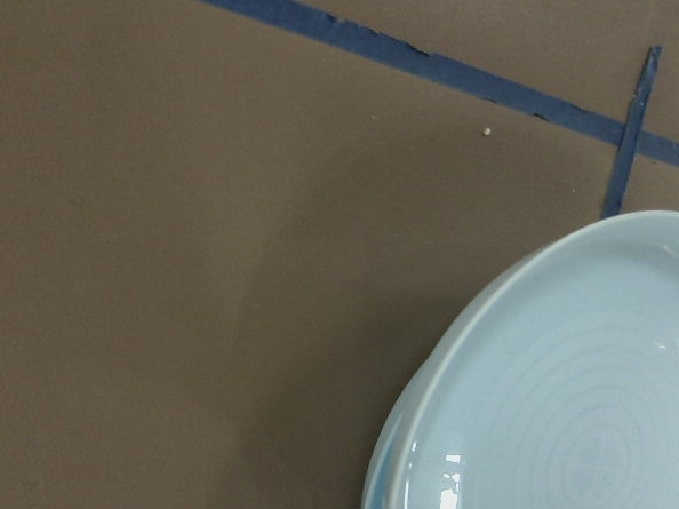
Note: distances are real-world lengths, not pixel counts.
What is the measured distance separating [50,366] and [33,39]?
9.2 cm

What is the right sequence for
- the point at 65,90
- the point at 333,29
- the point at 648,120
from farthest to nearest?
the point at 648,120
the point at 333,29
the point at 65,90

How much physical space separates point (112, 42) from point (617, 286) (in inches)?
7.20

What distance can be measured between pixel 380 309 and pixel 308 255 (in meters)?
0.03

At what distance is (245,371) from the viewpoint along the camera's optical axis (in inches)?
7.00

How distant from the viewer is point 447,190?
19.4 cm

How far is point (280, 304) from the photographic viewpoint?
179 millimetres

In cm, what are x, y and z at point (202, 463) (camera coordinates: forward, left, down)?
(17.7, 4.5, 6.9)

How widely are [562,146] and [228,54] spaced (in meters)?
0.13

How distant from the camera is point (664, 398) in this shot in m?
0.21

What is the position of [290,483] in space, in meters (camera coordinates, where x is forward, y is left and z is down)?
(0.187, 0.017, 0.080)

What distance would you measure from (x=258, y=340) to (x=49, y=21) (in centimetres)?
11.0

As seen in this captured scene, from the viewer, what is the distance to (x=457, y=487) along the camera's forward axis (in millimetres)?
185

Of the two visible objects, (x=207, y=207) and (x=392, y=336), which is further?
(x=392, y=336)

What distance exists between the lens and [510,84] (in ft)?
0.65

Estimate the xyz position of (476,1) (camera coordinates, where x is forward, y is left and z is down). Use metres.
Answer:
(0.189, -0.048, -0.088)

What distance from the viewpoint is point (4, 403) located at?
6.15 inches

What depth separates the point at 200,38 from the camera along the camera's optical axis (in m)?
0.16

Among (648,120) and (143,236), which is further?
(648,120)

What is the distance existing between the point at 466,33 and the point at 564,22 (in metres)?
0.04

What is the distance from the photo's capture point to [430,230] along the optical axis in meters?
0.19

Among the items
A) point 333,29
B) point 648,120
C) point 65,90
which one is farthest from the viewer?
point 648,120
